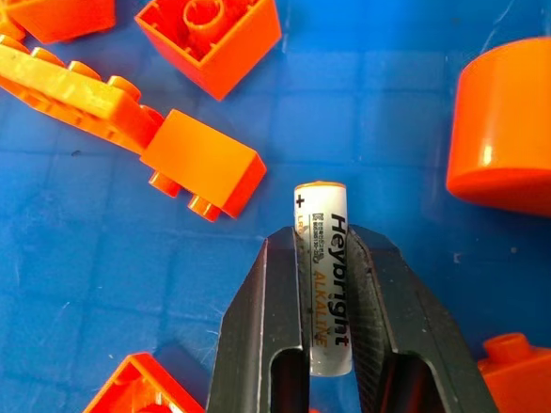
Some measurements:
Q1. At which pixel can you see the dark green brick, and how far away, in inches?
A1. I can't tell, because I don't see any dark green brick.

Q2. How far off is the flat orange brick at (201, 165) from whoever took this picture in inches?
A2. 4.6 inches, roughly.

Q3. What's the camera depth reading for the orange cylinder block in inches?
A3. About 3.2 inches from the camera.

